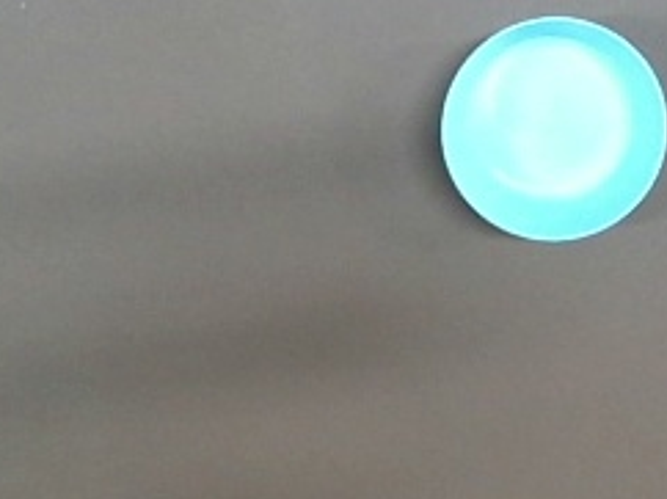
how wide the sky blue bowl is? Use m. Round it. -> My estimate is 0.12 meters.
